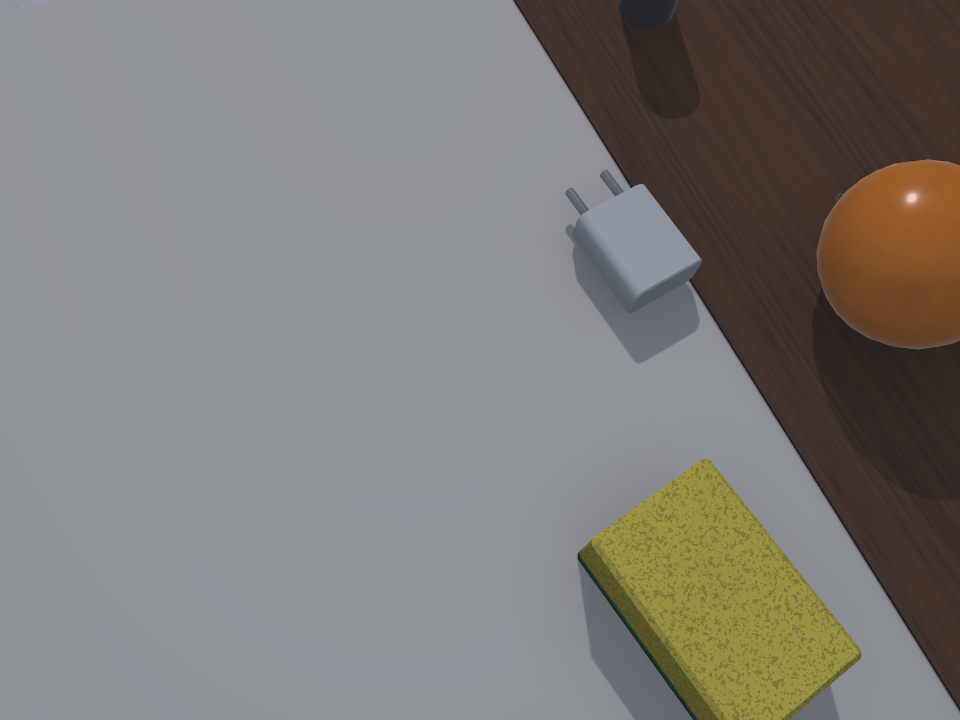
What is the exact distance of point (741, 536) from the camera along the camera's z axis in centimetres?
32.5

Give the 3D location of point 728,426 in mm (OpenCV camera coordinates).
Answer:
(105, 28, 377)

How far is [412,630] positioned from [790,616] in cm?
13.8

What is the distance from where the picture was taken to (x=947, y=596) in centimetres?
35.5

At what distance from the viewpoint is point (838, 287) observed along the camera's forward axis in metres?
0.362

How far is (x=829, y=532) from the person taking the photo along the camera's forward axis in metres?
0.363

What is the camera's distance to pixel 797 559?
35.8 cm

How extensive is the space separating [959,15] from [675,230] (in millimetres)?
222

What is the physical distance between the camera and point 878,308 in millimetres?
350

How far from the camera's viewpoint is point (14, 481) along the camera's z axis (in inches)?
13.79

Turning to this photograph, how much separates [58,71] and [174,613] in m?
0.260

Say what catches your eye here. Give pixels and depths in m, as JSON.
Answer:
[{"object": "sponge", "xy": [717, 603], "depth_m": 0.316}]

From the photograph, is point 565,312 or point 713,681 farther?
point 565,312

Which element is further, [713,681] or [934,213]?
[934,213]

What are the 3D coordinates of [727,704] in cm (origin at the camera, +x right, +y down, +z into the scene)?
(8.4, 11.7, 30.4)

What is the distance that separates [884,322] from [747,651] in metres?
0.141

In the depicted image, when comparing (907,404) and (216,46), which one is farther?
(216,46)

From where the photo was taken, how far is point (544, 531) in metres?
0.356
